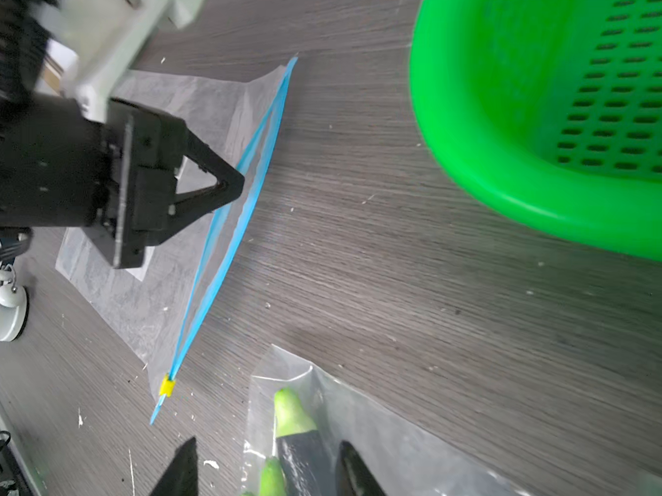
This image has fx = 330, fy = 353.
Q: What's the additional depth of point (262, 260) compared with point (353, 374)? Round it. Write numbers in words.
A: four centimetres
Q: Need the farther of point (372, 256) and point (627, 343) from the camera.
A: point (372, 256)
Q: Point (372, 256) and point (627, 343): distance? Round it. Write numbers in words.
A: twelve centimetres
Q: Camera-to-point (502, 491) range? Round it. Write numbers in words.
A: seventeen centimetres
